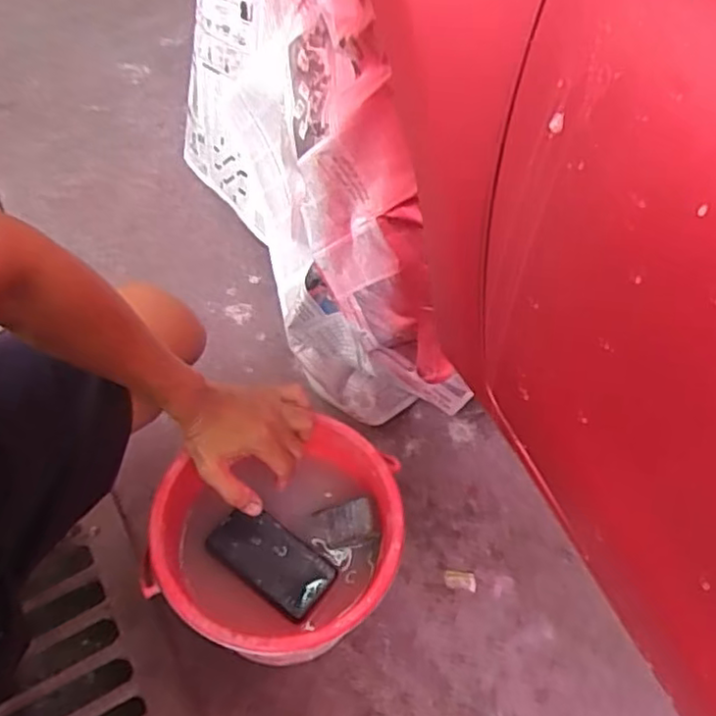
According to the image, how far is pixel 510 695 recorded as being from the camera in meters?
0.784

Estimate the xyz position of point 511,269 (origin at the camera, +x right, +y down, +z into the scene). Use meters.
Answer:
(0.129, -0.075, 0.556)

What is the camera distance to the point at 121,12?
1.599 m

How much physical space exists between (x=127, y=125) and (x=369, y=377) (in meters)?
0.769

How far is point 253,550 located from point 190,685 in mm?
212

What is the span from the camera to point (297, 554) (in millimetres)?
688

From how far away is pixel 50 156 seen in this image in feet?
4.120

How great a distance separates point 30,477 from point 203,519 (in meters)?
0.182

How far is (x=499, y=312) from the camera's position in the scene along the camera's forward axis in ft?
2.000

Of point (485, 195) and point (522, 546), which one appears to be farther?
point (522, 546)

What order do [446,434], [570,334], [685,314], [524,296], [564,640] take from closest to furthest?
[685,314]
[570,334]
[524,296]
[564,640]
[446,434]

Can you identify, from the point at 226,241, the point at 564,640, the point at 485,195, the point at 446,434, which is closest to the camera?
the point at 485,195

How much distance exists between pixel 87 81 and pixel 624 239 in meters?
1.380

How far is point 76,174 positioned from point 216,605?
36.13 inches

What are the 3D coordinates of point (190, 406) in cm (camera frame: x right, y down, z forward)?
(-16.7, 4.8, 65.9)

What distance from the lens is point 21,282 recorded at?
492 millimetres

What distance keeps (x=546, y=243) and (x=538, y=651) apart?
0.565 metres

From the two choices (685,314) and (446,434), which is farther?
(446,434)

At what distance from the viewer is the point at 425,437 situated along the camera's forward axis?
3.218 ft

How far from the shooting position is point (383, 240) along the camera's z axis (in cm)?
75.3

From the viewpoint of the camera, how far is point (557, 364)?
51.8cm

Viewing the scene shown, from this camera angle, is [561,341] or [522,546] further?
[522,546]

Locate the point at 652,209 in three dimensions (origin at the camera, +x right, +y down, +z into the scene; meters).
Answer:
(0.166, -0.084, 0.371)
